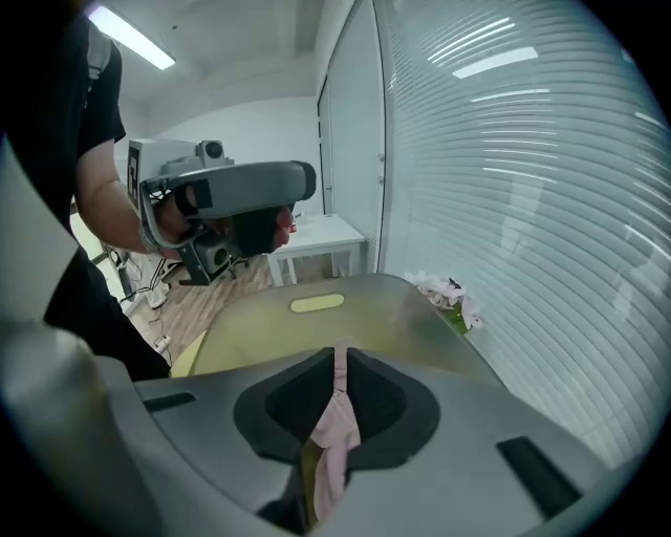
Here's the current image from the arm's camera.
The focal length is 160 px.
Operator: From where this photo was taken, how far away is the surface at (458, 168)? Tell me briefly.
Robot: Around 290 millimeters.
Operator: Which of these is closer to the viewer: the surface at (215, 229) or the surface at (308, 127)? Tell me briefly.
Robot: Going with the surface at (215, 229).
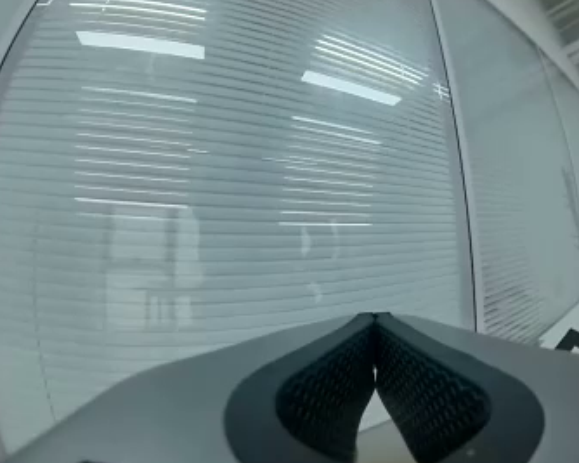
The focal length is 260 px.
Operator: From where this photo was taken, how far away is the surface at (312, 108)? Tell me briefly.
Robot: Around 495 millimeters.
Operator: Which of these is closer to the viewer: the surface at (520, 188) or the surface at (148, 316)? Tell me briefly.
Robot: Going with the surface at (148, 316).
